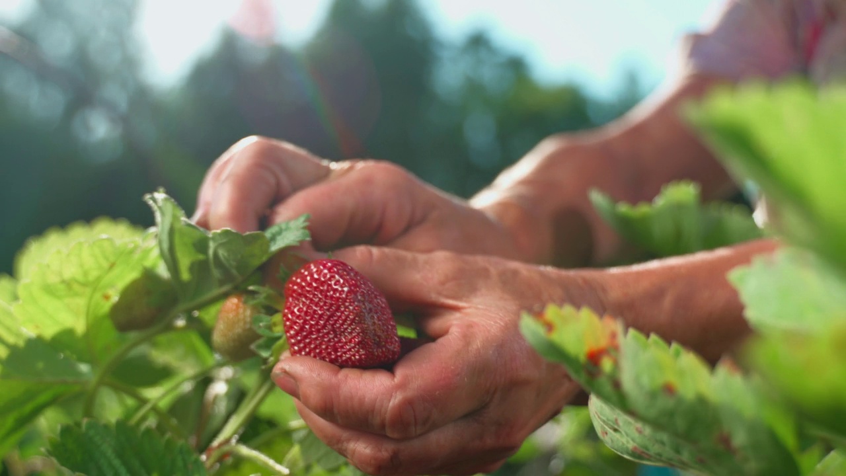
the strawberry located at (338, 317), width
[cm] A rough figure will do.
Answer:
That'd be about 4 cm.
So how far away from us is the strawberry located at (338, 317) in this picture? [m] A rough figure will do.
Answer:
It's 0.34 m away.
